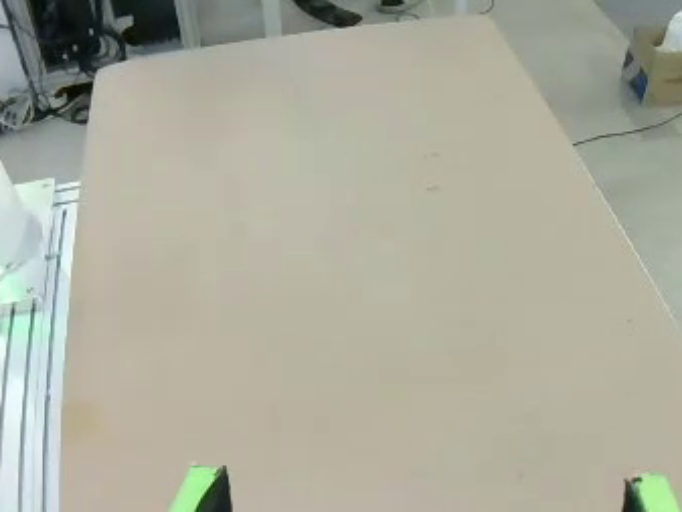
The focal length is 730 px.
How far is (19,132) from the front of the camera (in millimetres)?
2340

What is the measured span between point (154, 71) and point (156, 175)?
0.768 feet

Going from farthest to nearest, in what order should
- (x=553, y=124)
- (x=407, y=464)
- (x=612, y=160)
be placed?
(x=612, y=160) → (x=553, y=124) → (x=407, y=464)

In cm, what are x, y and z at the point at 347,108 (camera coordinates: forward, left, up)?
(92.3, -0.7, 19.0)

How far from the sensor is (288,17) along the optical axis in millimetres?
2693

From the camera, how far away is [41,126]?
235.7cm

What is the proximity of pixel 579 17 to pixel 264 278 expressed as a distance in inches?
98.17

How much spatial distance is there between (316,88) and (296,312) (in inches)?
14.82

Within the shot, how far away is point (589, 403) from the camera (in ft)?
2.028

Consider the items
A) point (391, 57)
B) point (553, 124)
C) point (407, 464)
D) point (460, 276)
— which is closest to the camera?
point (407, 464)

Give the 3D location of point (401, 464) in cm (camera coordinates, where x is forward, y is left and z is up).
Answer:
(59.2, -5.0, -17.5)

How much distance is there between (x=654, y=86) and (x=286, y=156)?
1.900 meters

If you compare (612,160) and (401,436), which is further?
(612,160)

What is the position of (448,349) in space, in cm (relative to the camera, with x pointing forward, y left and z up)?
(66.7, -10.0, -8.7)

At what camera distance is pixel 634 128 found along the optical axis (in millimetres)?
2261

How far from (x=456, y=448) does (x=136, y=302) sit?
13.86 inches

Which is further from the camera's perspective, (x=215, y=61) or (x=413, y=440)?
(x=215, y=61)

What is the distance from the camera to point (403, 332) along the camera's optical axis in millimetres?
684

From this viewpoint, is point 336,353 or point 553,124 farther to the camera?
point 553,124

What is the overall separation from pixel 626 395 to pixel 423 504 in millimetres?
215

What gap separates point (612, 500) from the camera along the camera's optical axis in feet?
1.816

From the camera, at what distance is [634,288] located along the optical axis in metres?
0.704

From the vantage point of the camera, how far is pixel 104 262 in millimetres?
765
